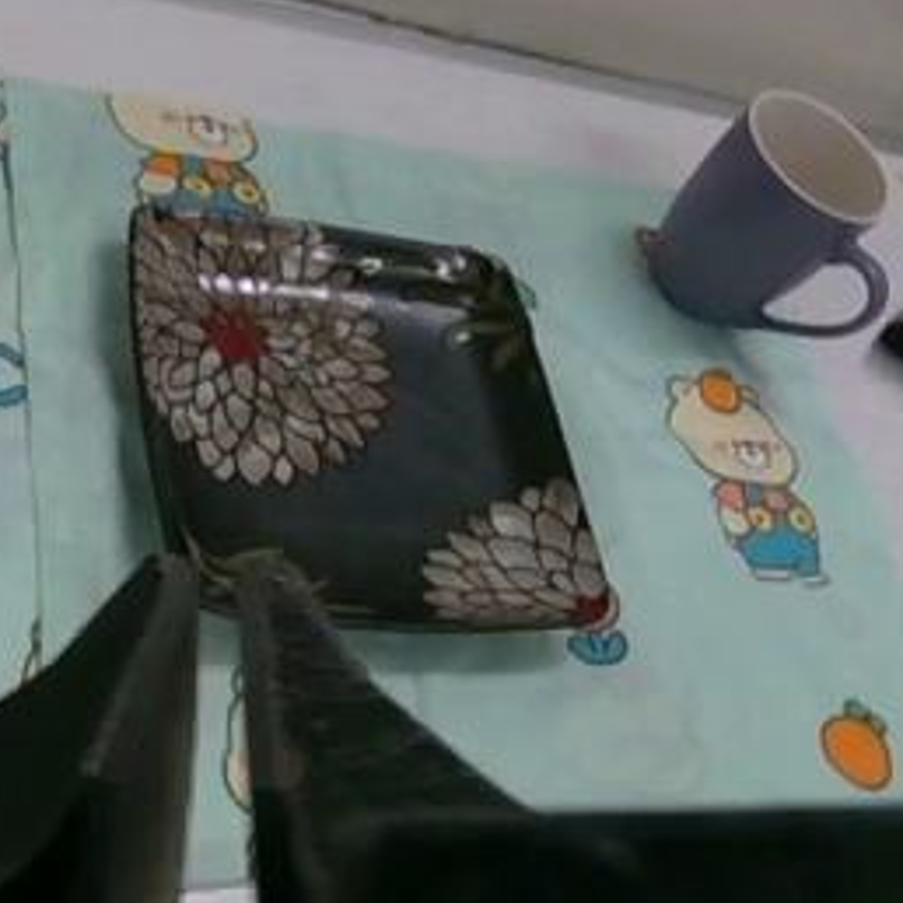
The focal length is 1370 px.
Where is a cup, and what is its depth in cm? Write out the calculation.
Position in the image: (782, 204)
Opposite edges: (717, 324), (868, 145)
Size in the image = √((868 - 717)² + (324 - 145)²) = 234 px
Physical size ≈ 11.2 cm
Depth = focal length × physical size / size in the image = 1370 × 11.2 / 234 = 65.6 cm
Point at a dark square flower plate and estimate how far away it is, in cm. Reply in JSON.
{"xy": [344, 397], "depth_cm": 58.0}
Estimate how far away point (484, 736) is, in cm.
52.5
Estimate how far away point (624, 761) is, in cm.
54.5
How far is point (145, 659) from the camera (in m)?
0.118
